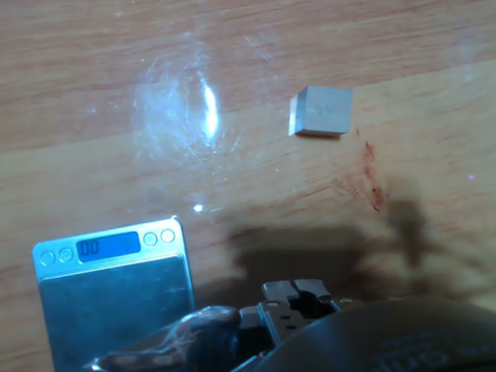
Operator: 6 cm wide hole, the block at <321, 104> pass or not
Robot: yes
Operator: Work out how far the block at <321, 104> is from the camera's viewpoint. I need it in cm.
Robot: Depth: 30.9 cm.
